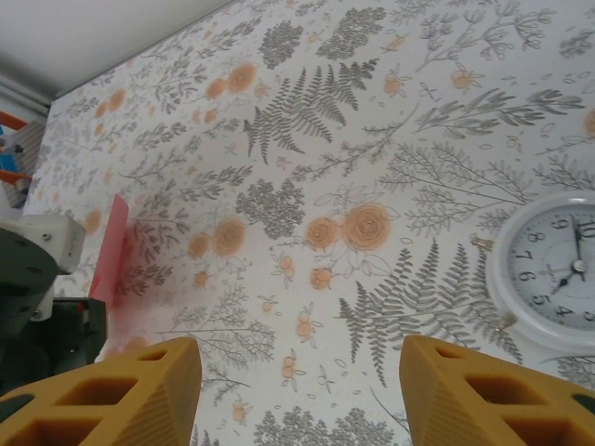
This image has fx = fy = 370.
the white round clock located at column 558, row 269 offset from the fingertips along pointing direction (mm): 95
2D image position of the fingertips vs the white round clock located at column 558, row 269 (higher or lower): lower
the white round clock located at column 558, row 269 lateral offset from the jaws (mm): right 139
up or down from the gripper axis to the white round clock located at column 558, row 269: down
